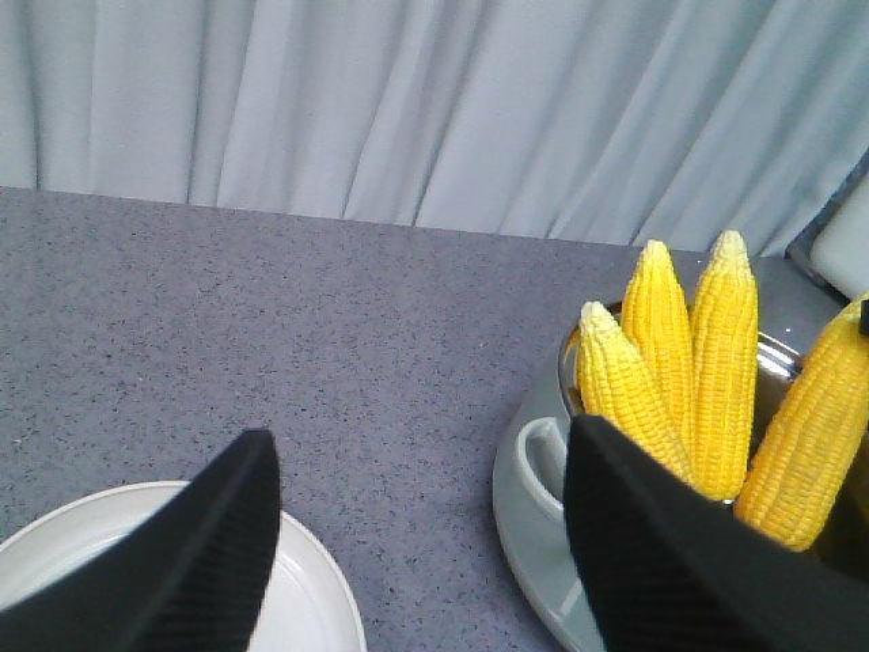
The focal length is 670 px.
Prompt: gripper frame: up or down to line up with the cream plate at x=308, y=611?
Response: down

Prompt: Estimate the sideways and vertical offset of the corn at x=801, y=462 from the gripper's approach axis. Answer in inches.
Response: right 8 inches, down 5 inches

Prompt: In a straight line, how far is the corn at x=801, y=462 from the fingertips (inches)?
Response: 12 inches

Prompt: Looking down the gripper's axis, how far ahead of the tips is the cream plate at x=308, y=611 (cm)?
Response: 18 centimetres

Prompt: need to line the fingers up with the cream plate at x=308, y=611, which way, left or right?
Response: left

